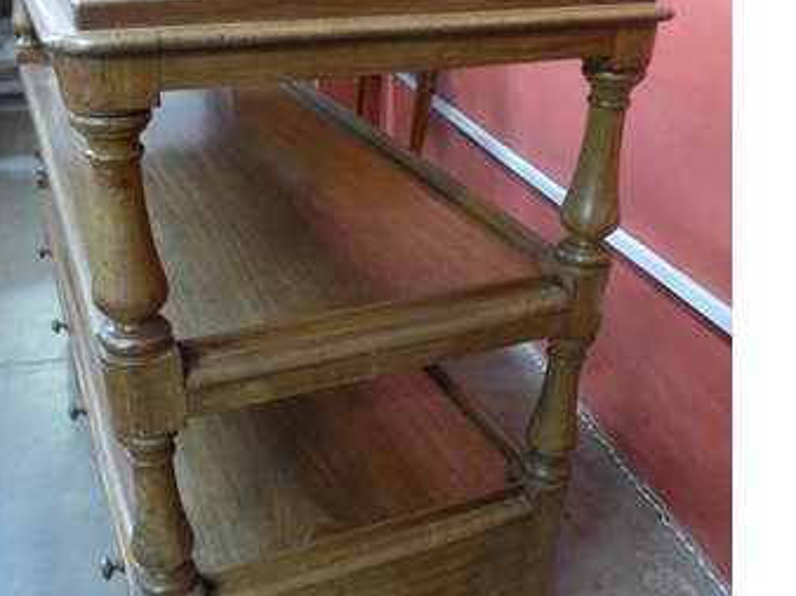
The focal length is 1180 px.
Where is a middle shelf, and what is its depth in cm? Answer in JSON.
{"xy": [307, 246], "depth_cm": 166.8}
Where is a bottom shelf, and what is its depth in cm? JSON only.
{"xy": [328, 467], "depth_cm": 163.3}
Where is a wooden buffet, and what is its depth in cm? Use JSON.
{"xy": [307, 288], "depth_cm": 156.1}
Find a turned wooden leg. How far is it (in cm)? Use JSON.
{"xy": [151, 444], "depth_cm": 126.4}
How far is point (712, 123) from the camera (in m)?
1.772
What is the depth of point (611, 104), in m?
1.315
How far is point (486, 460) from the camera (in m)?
1.665
